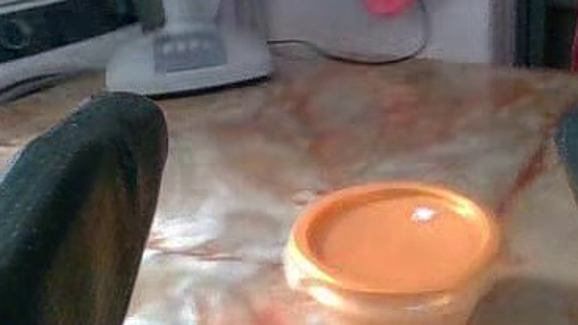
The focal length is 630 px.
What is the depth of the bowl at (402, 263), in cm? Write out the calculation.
True size ~ 11.9 cm
Endpoints: (307, 209), (474, 305)
Apparent size = sqrt((474 - 307)**2 + (305 - 209)**2) = 193 px
Depth = focal length * true size / apparent size = 630 * 11.9 / 193 = 38.8 cm
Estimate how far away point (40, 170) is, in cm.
7.2
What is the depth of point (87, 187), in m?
0.07
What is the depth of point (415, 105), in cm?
73.4
